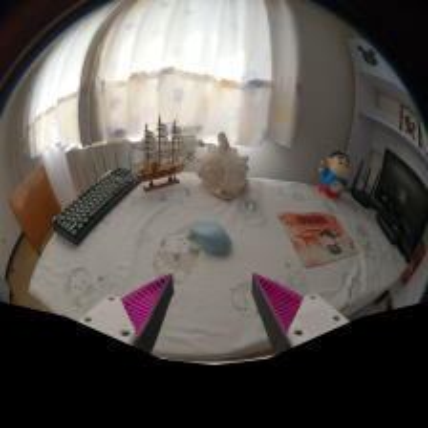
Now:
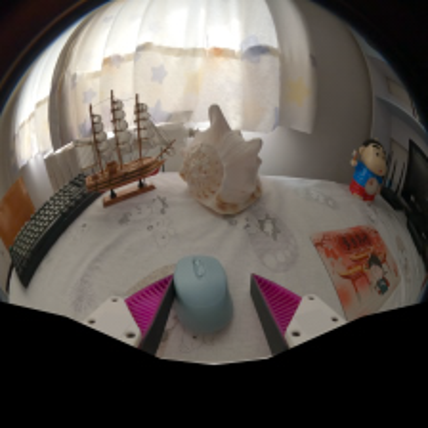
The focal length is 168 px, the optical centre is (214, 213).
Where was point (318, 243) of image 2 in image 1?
[281, 217]
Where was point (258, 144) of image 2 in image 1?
[246, 159]
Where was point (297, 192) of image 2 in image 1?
[272, 188]
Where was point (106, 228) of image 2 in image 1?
[151, 203]
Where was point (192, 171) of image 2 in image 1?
[206, 172]
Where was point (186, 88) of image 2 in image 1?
[198, 108]
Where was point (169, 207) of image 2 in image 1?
[191, 193]
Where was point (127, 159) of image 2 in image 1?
[164, 161]
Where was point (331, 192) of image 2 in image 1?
[300, 190]
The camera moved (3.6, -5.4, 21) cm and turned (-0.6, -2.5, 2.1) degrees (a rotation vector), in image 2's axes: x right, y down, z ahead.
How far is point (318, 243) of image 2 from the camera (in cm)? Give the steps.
In image 1: (281, 217)
Lens distortion: too large to triangulate
Depth: about 25.3 cm
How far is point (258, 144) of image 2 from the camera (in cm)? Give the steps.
In image 1: (246, 159)
Lens distortion: too large to triangulate
Depth: about 24.9 cm
